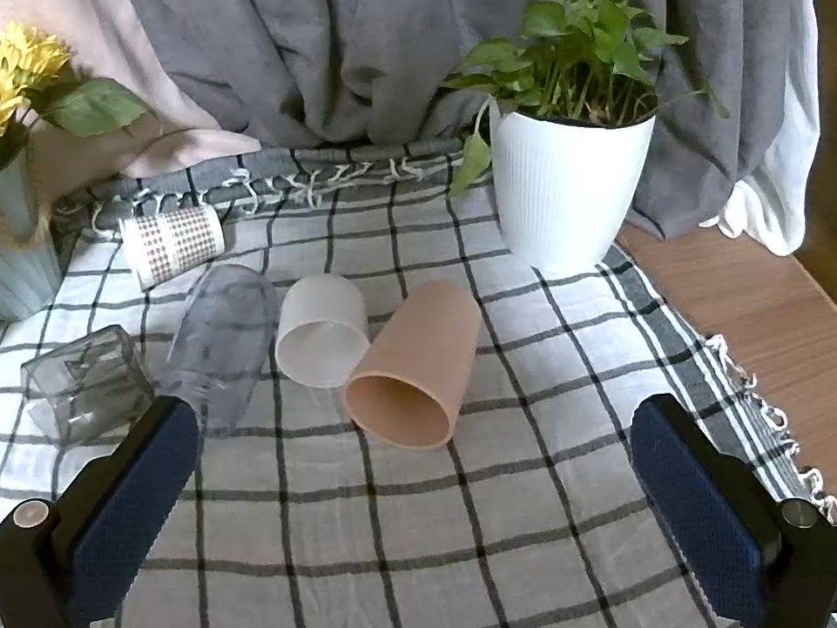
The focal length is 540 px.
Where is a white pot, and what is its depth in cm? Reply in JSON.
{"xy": [563, 181], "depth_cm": 40.7}
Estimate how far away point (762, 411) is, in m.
0.336
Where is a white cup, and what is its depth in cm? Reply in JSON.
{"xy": [320, 342], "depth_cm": 36.9}
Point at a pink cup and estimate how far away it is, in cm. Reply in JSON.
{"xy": [398, 401], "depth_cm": 36.2}
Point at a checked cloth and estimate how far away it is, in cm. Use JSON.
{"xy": [340, 602], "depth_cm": 26.4}
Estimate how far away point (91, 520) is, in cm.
6.4
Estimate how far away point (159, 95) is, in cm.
55.6
